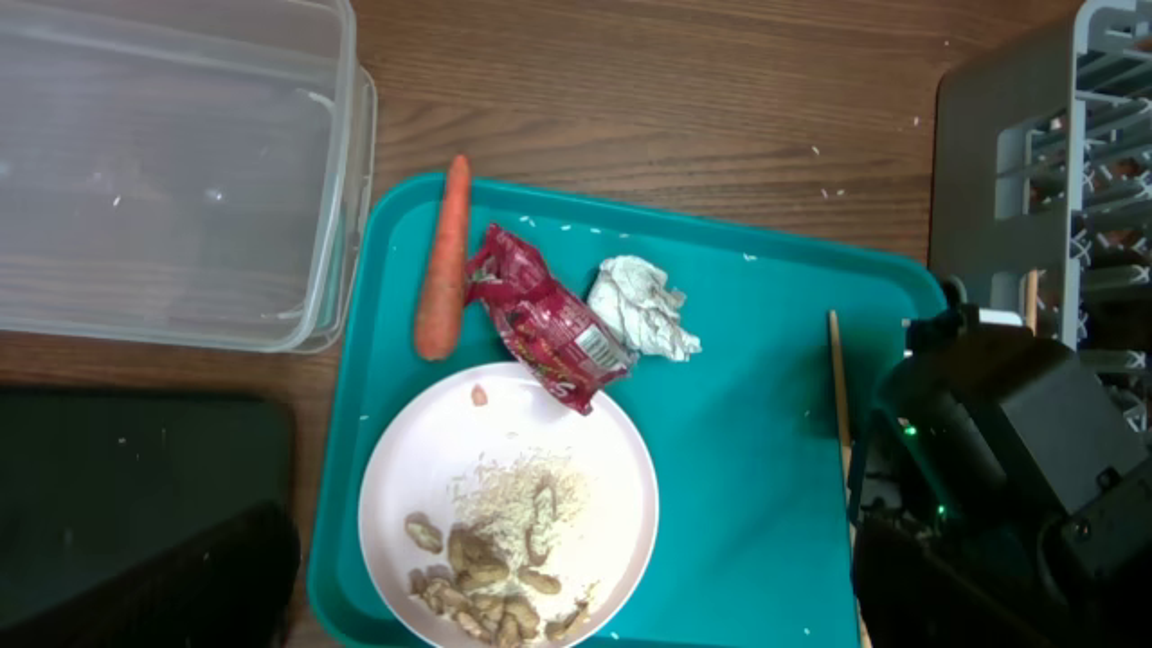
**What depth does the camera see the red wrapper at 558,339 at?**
0.372m

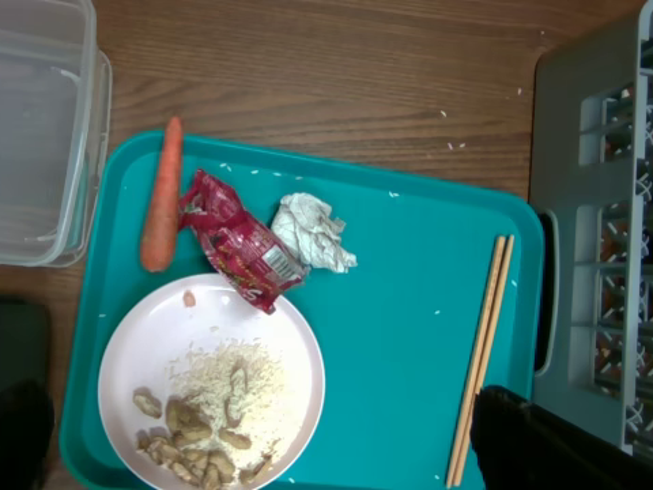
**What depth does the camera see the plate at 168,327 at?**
0.375m

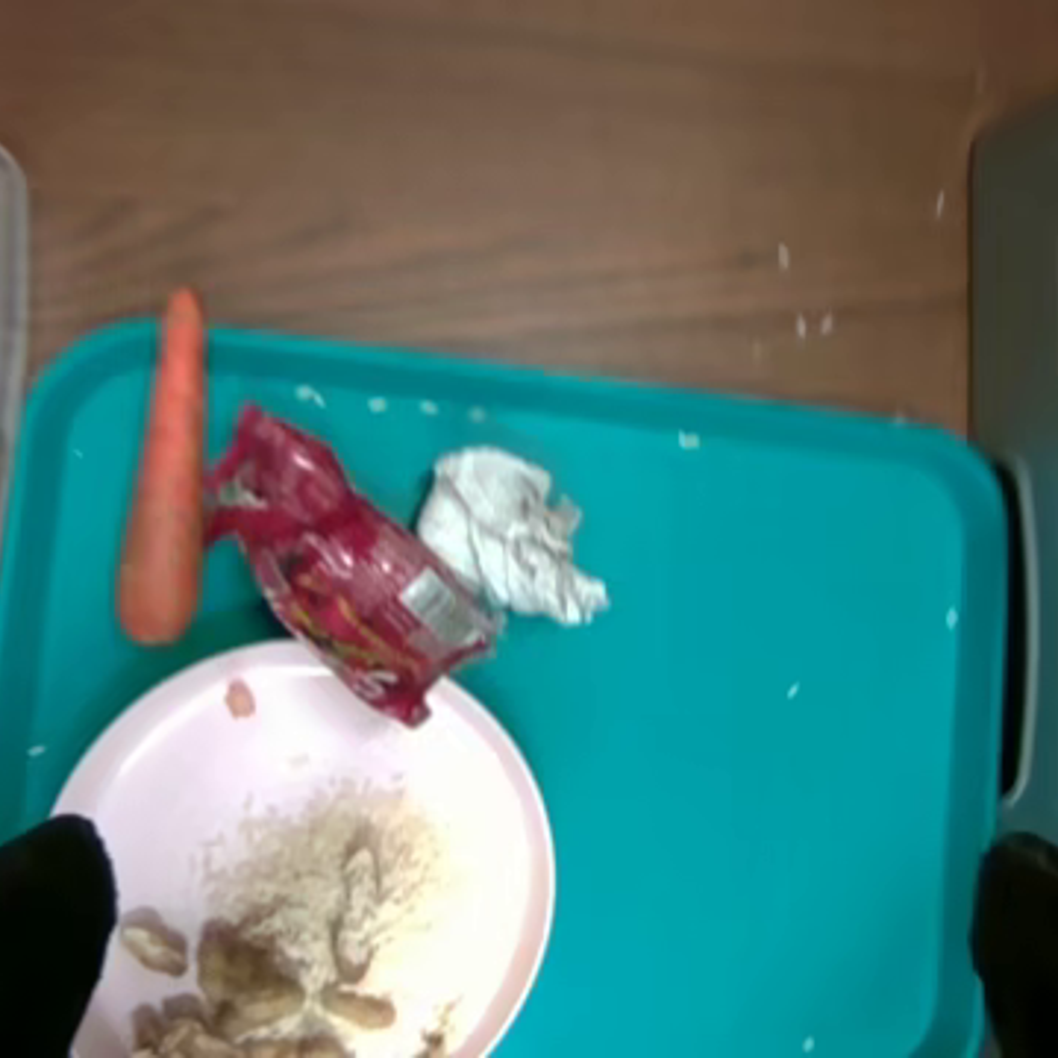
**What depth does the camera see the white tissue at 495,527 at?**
0.353m

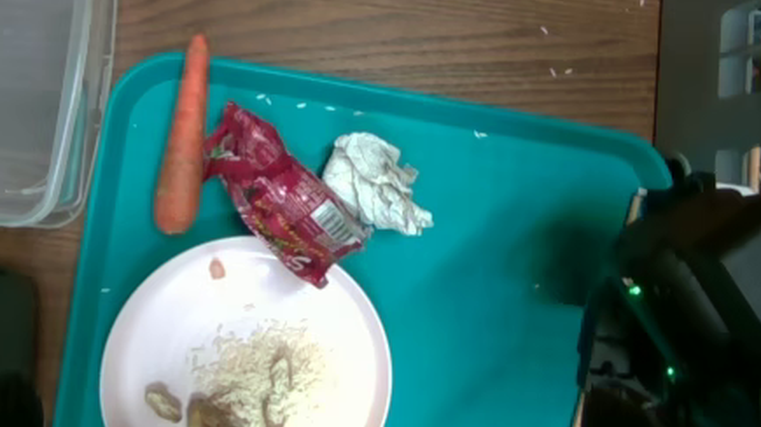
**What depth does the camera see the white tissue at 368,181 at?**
0.364m

